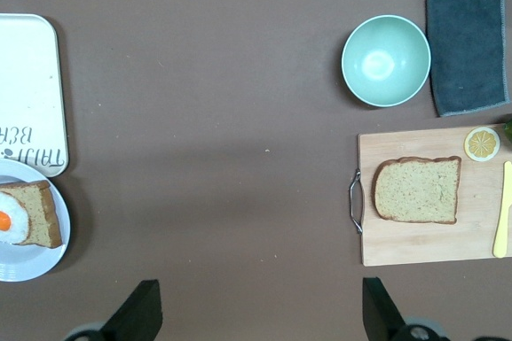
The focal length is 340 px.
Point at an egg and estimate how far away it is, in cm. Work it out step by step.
Pixel: (13, 217)
Opposite edges: (14, 197), (14, 244)
Size in pixels = 244 - 197 = 47 px
Physical size: about 7.9 cm
Depth = focal length * physical size / size in pixels = 340 * 7.9 / 47 = 57.1 cm
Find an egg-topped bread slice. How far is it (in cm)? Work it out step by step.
Pixel: (35, 210)
Opposite edges: (30, 182), (30, 244)
Size in pixels = 244 - 182 = 62 px
Physical size: about 10.2 cm
Depth = focal length * physical size / size in pixels = 340 * 10.2 / 62 = 55.9 cm
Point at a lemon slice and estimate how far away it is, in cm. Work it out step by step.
Pixel: (483, 140)
Opposite edges: (464, 144), (500, 144)
Size in pixels = 500 - 464 = 36 px
Physical size: about 6.0 cm
Depth = focal length * physical size / size in pixels = 340 * 6.0 / 36 = 56.7 cm
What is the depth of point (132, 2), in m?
0.55
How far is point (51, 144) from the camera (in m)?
0.58
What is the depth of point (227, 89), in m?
0.57
